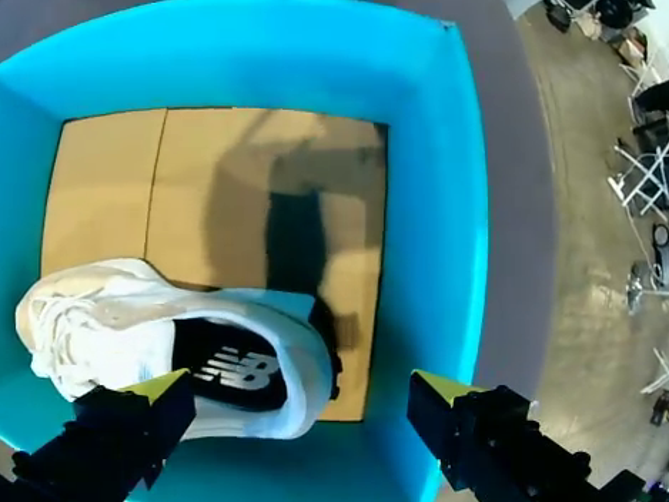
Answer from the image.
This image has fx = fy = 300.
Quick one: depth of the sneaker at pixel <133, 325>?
about 0.132 m
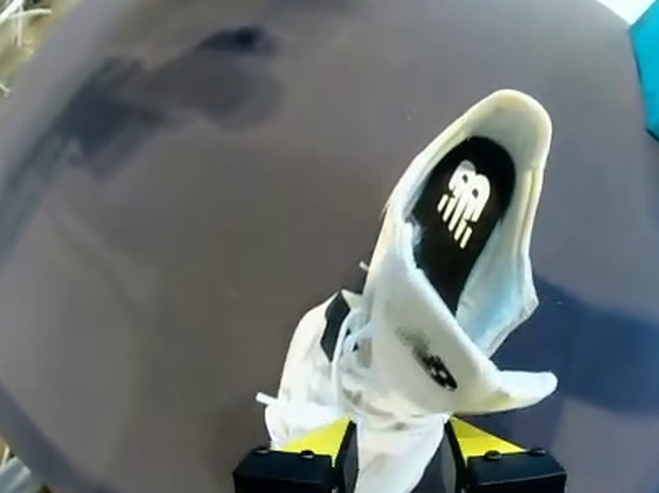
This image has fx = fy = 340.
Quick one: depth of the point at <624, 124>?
about 0.285 m
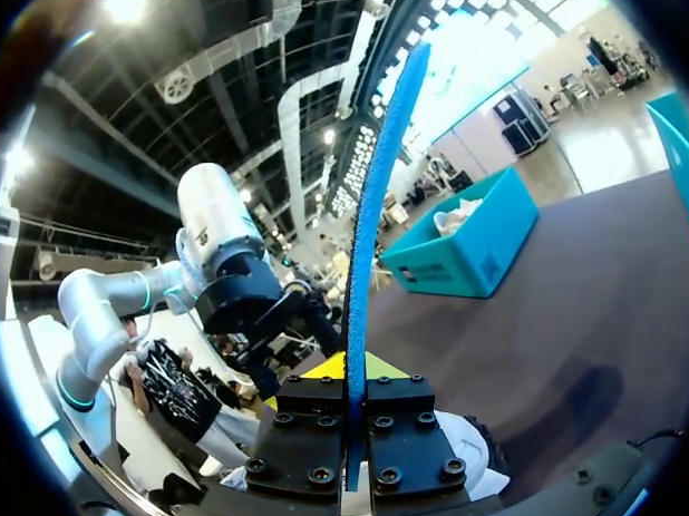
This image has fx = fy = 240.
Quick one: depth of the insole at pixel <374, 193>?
about 0.070 m
